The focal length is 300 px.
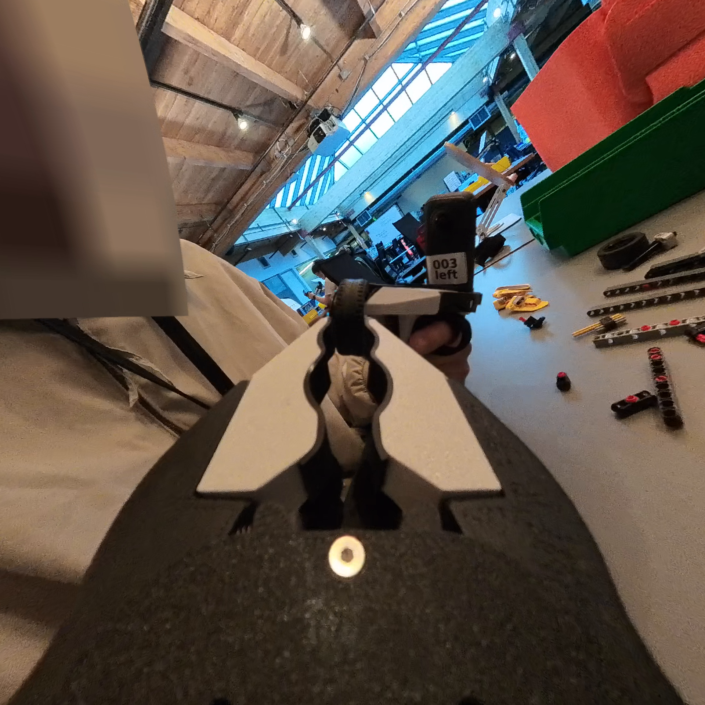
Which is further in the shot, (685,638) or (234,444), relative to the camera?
(685,638)

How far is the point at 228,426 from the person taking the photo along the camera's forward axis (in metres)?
0.078

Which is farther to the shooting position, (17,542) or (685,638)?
(17,542)

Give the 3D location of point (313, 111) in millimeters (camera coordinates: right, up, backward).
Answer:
(-590, 3604, -4422)

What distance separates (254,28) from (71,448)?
4.504 m

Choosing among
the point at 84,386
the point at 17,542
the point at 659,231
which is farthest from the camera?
the point at 659,231

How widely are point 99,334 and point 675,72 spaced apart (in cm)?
86.7

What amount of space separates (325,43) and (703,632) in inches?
218.57

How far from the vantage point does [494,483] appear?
6.5 centimetres

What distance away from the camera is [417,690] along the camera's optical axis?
3.7cm

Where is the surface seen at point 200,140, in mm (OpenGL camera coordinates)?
(-2006, 2790, -3898)

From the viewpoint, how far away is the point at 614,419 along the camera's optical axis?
19.9 cm

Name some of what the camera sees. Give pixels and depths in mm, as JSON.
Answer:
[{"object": "green bin", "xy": [618, 194], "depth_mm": 395}, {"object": "loose black tyre", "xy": [624, 250], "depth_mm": 332}]

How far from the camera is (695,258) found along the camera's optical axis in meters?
0.262

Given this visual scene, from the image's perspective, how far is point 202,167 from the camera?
4226mm

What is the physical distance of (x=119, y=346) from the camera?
0.250 metres

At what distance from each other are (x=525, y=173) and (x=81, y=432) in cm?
374.9

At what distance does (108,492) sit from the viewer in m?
0.186
